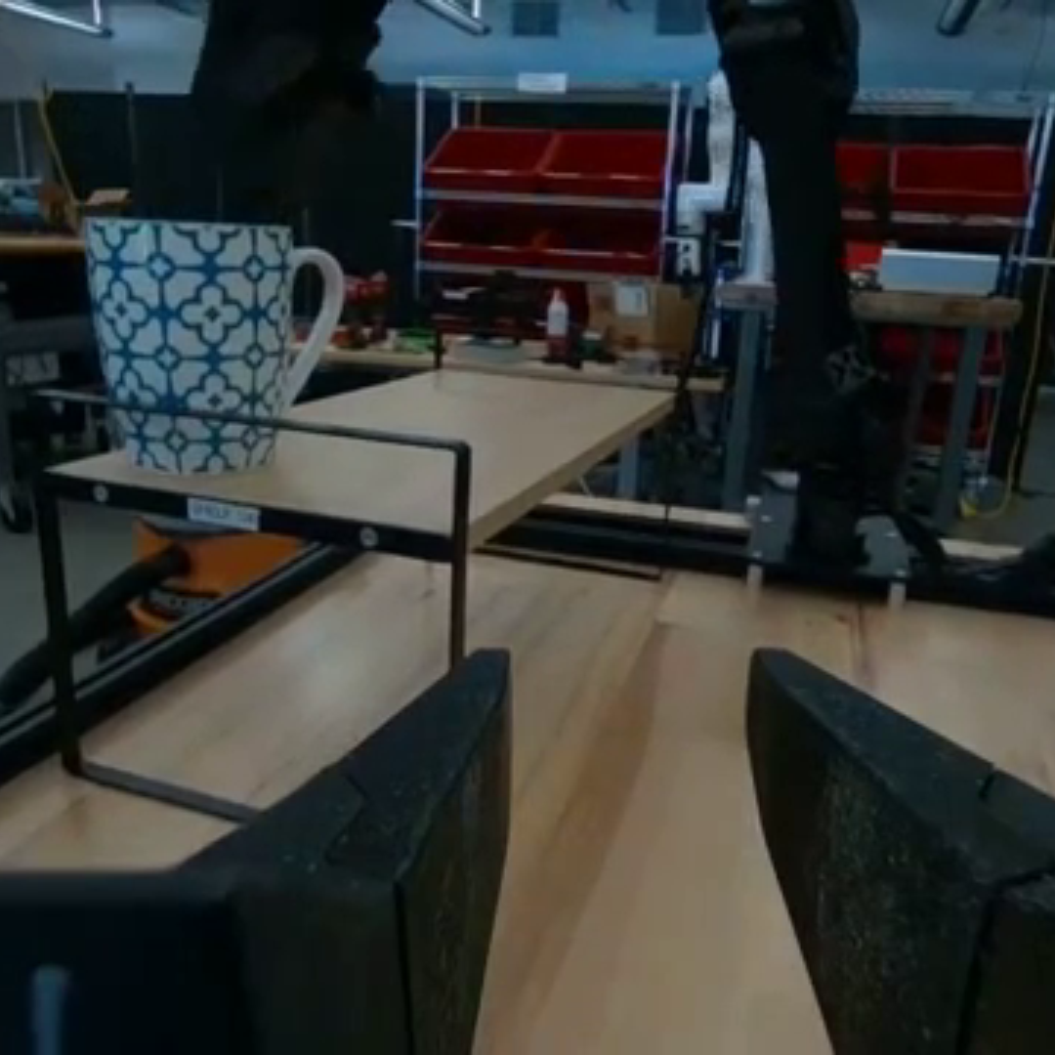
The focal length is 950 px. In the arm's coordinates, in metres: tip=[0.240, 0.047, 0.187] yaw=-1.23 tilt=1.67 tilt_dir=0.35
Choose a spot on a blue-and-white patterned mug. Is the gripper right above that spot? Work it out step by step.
Blue-and-white patterned mug: pixel (191, 279)
Spot straight below the gripper: below the picture
Gap right in the picture: about -0.163 m
Gap up in the picture: about 0.293 m
Picture right, in the arm's axes = (cos(yaw), sin(yaw)) = (cos(-1.23), sin(-1.23)) = (0.334, -0.942)
Picture up, in the arm's axes = (-sin(yaw), cos(yaw)) = (0.942, 0.334)
Move = gap right * picture right + gap up * picture up = -0.163 * (0.334, -0.942) + 0.293 * (0.942, 0.334) = (0.222, 0.251) m
Target = tip + move = (0.240, 0.047) + (0.222, 0.251) = (0.462, 0.298) m
Distance to move = sqrt(0.222^2 + 0.251^2) = 0.335 m
Lined up (within 0.02 m)? 0.335 >= 0.02, so no
